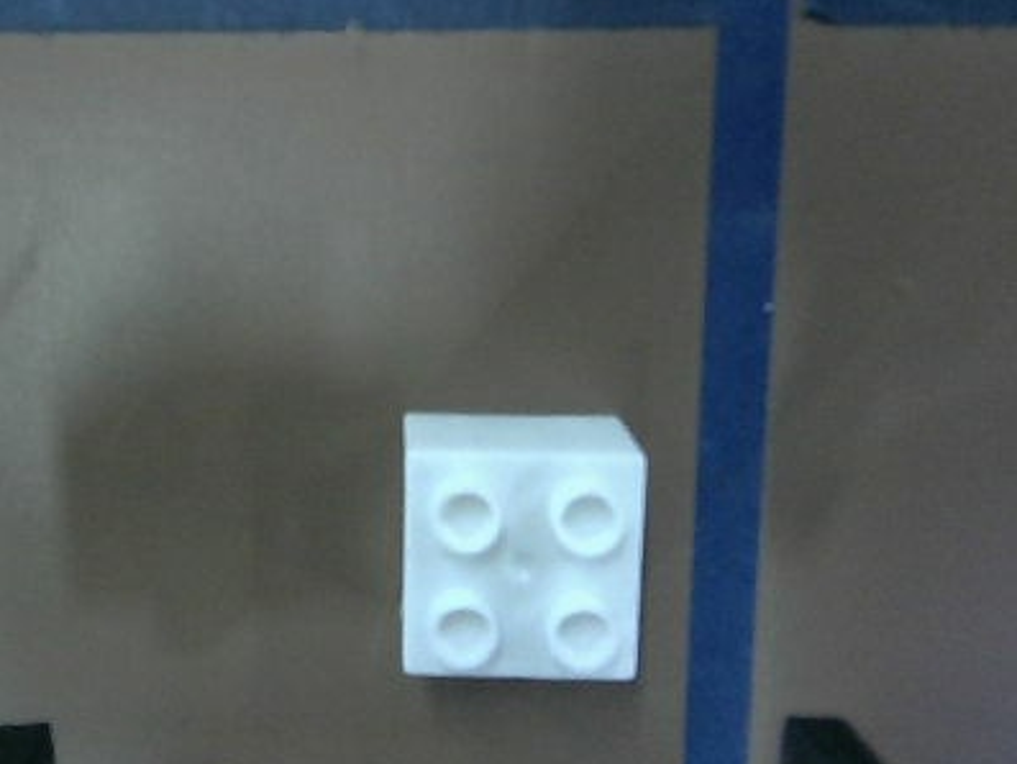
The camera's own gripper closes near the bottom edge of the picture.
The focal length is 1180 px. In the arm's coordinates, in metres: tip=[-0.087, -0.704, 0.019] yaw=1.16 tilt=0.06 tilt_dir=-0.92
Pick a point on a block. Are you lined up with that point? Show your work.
Block: at (521, 506)
Spot straight below the gripper: (417, 667)
Gap right in the image ~ 0.012 m
Gap up in the image ~ 0.033 m
Image right, in the arm's axes = (cos(yaw), sin(yaw)) = (cos(1.16), sin(1.16)) = (0.399, 0.917)
Image up, in the arm's axes = (-sin(yaw), cos(yaw)) = (-0.917, 0.399)
Move = gap right * image right + gap up * image up = 0.012 * (0.399, 0.917) + 0.033 * (-0.917, 0.399) = (-0.025, 0.024) m
Goal = tip + move = (-0.087, -0.704) + (-0.025, 0.024) = (-0.112, -0.680) m
Distance to move = sqrt((-0.025)**2 + 0.024**2) = 0.035 m
Lined up (within 0.02 m)? 0.035 >= 0.02, so no
